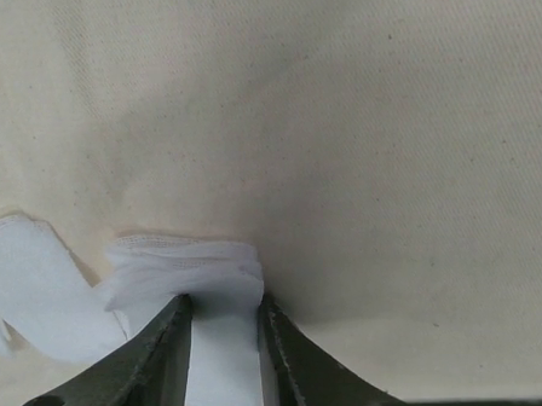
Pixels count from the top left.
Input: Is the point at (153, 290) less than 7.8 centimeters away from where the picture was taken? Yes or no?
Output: No.
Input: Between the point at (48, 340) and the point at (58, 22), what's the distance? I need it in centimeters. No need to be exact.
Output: ~13 centimeters.
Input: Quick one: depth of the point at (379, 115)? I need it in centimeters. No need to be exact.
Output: ~10 centimeters.
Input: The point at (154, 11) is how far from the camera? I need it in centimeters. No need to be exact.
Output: ~10 centimeters.
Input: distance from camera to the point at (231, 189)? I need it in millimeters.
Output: ~122 millimeters.
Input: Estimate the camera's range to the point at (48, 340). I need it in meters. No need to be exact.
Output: ~0.18 meters.
